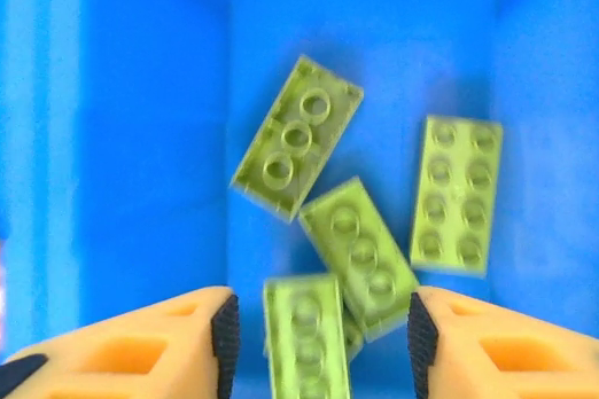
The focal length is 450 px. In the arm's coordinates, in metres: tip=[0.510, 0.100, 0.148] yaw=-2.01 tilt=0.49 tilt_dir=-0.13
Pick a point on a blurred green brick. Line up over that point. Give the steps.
Blurred green brick: pixel (309, 354)
Where the gripper would land: (362, 221)
Offset right in the image ≈ -0.020 m
Offset up in the image ≈ -0.051 m
Image right, in the arm's axes = (cos(yaw), sin(yaw)) = (cos(-2.01), sin(-2.01)) = (-0.425, -0.905)
Image up, in the arm's axes = (-sin(yaw), cos(yaw)) = (0.905, -0.425)
Move = offset right × image right + offset up × image up = -0.020 × (-0.425, -0.905) + (-0.051) × (0.905, -0.425) = (-0.038, 0.040) m
New position = tip + move = (0.510, 0.100) + (-0.038, 0.040) = (0.472, 0.140) m
Distance to move = √((-0.038)² + 0.040²) = 0.055 m
Lined up to begin with (within 0.02 m)? 0.055 ≥ 0.02, so no
